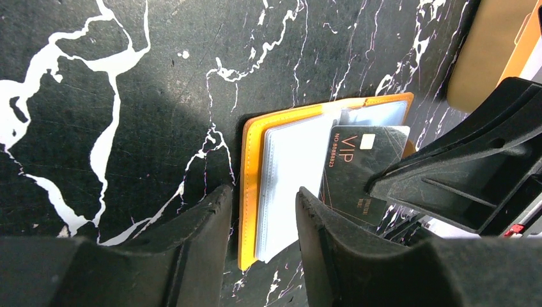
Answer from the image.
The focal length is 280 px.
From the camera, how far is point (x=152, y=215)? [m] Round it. The camera is 0.13 m from point (x=152, y=215).
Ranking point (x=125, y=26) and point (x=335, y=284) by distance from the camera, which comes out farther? I'd go with point (x=125, y=26).
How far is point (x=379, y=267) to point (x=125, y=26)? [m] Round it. They're about 0.10 m apart.
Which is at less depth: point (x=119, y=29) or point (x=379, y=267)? That's point (x=379, y=267).
